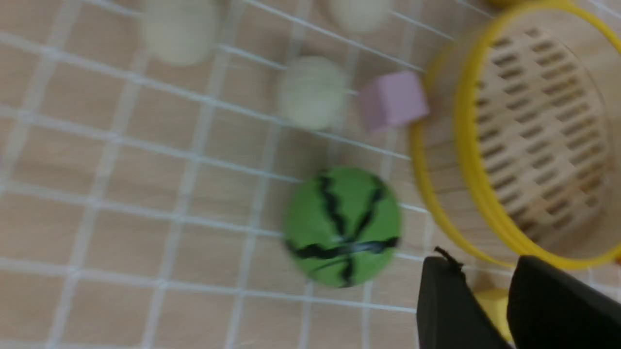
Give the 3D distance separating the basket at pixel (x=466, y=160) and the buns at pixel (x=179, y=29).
Approximately 20.5 centimeters
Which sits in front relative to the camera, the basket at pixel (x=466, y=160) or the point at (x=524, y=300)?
The point at (x=524, y=300)
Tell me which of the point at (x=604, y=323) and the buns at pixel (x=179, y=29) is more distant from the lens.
The buns at pixel (x=179, y=29)
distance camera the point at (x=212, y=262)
Approximately 27.8 centimeters
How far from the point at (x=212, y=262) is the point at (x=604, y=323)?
Approximately 22.8 centimeters
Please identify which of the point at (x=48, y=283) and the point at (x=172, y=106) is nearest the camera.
The point at (x=48, y=283)
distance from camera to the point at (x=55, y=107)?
Approximately 25.6 centimeters
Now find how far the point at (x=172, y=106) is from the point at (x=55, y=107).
Approximately 6.6 centimeters
